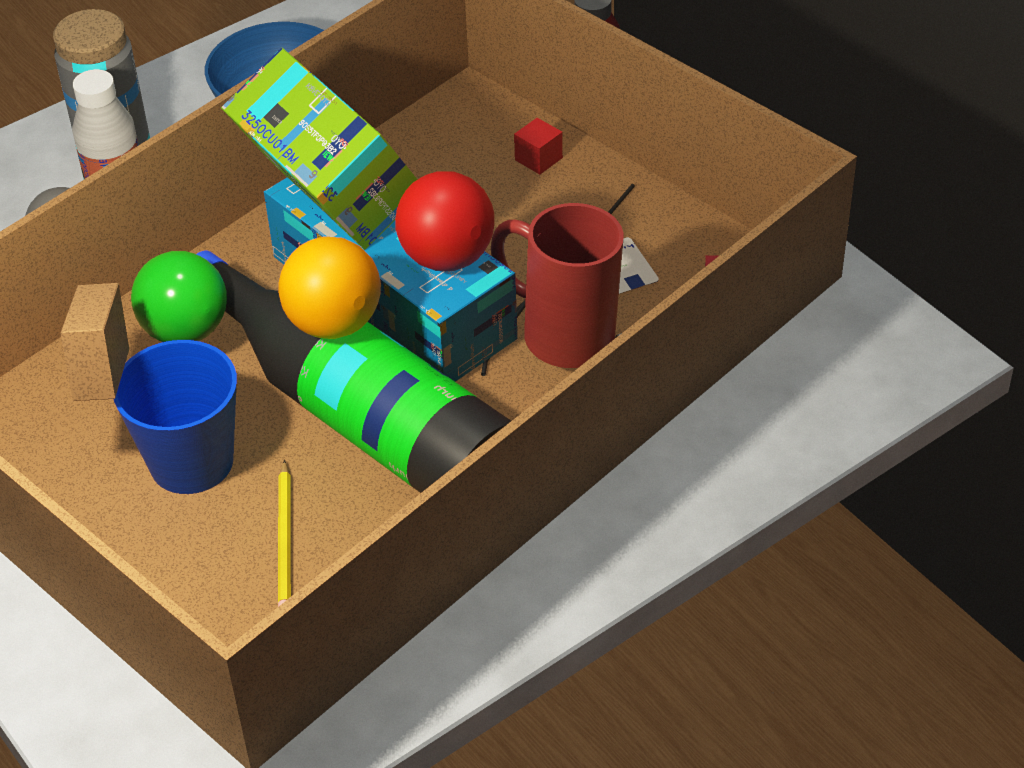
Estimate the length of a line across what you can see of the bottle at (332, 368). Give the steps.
Physical size ≈ 6.8 cm
Opposite edges: (305, 408), (359, 329)
Apparent size = √((359 - 305)² + (408 - 329)²) = 96 px
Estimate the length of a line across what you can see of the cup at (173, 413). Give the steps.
Physical size ≈ 10.5 cm
Opposite edges: (170, 491), (177, 340)
Apparent size = √((177 - 170)² + (491 - 340)²) = 151 px
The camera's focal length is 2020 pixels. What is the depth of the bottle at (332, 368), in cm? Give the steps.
Distance from the camera = focal length × physical size / apparent size = 2020 × 6.8 / 96 = 143.1 cm
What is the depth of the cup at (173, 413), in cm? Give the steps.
Distance from the camera = focal length × physical size / apparent size = 2020 × 10.5 / 151 = 140.5 cm
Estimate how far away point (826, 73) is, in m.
1.864
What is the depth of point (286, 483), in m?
1.402
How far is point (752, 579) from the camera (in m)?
2.135
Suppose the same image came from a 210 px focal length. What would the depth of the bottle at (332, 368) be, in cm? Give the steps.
Distance from the camera = focal length × physical size / apparent size = 210 × 6.8 / 96 = 14.9 cm
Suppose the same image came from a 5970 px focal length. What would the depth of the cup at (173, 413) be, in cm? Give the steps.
Distance from the camera = focal length × physical size / apparent size = 5970 × 10.5 / 151 = 415.1 cm
